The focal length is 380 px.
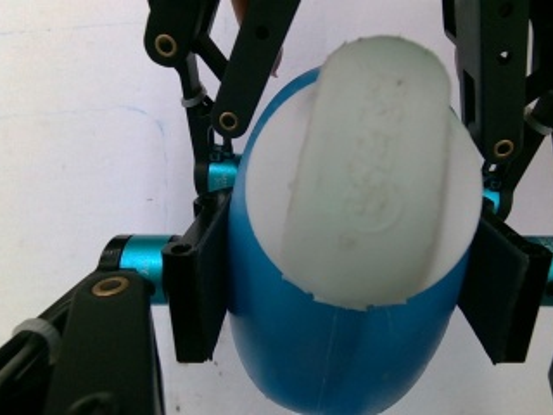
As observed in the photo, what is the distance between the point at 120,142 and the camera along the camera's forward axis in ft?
1.008

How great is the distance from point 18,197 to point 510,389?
1.313 feet

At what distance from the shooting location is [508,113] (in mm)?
114

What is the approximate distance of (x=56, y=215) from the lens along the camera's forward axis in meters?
0.306

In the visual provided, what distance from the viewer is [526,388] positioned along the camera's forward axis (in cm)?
25.3

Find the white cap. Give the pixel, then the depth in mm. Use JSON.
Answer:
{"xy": [370, 163], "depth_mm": 62}

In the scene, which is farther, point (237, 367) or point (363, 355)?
point (237, 367)

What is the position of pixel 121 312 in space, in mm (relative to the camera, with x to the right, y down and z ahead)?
(-26, 18, 65)

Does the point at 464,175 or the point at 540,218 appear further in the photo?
the point at 540,218

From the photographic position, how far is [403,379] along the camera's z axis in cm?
8.6

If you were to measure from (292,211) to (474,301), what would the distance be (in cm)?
5.5

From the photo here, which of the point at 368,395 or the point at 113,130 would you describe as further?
the point at 113,130

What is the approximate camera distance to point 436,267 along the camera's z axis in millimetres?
72

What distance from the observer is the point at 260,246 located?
0.248ft

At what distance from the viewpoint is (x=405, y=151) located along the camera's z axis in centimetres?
6.2

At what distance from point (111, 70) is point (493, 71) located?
0.295 meters

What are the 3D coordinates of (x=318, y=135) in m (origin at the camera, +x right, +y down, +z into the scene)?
(0.007, -0.012, 0.064)
